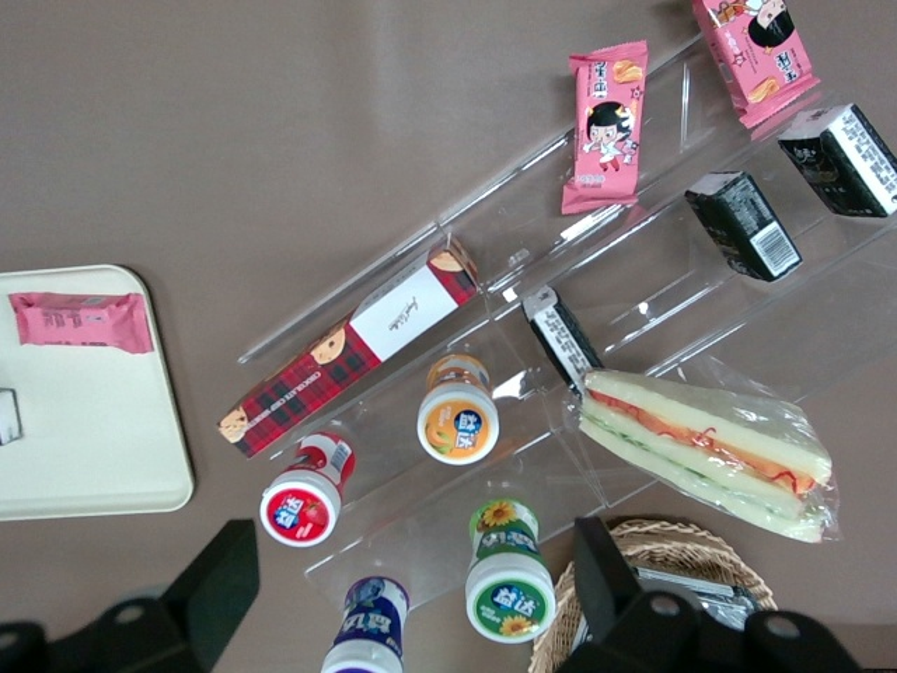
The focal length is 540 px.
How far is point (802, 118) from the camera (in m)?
0.367
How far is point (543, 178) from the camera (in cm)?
48.0
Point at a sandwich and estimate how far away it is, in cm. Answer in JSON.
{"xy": [701, 452], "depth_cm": 31.2}
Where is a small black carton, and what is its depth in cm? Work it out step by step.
Location: (562, 332)
Edges: (534, 293), (584, 373)
Apparent size = sqrt((584 - 534)**2 + (373 - 293)**2) = 94 px
Actual size ~ 6.5 cm
Distance from the camera = focal length * actual size / apparent size = 540 * 6.5 / 94 = 37.3 cm
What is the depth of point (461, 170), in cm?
48.1
